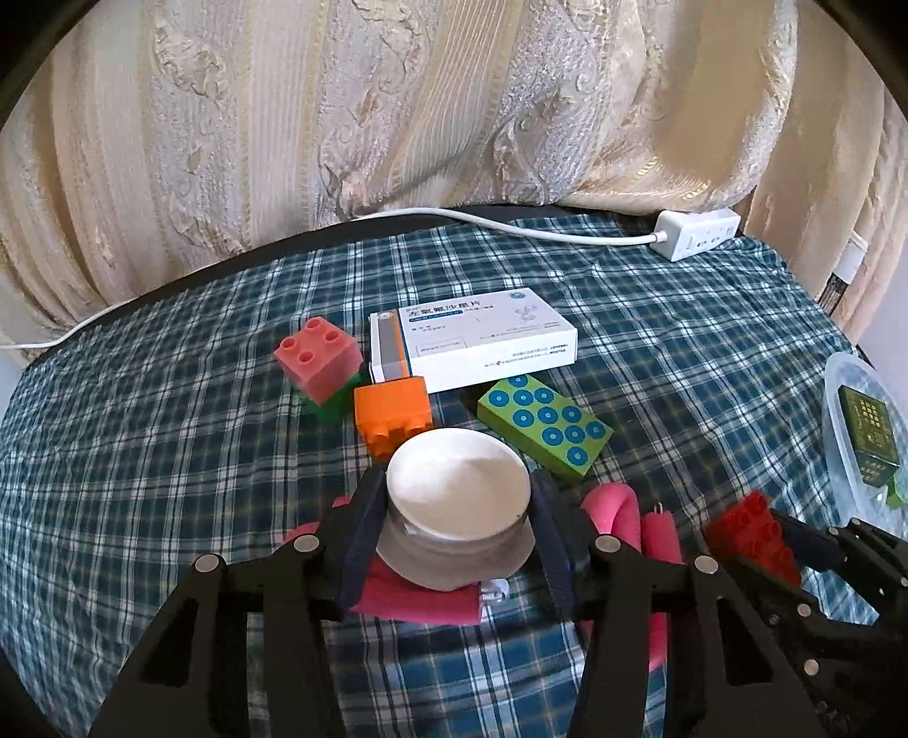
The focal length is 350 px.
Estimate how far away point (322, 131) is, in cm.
22.3
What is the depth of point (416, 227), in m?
0.299
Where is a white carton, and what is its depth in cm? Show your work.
Position in the image: (458, 342)
Edges: (370, 359), (567, 321)
Size in the image = √((567 - 370)² + (359 - 321)²) = 201 px
Physical size ≈ 9.8 cm
Distance from the camera = focal length × physical size / size in the image = 350 × 9.8 / 201 = 17.1 cm
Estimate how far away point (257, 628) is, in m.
0.104
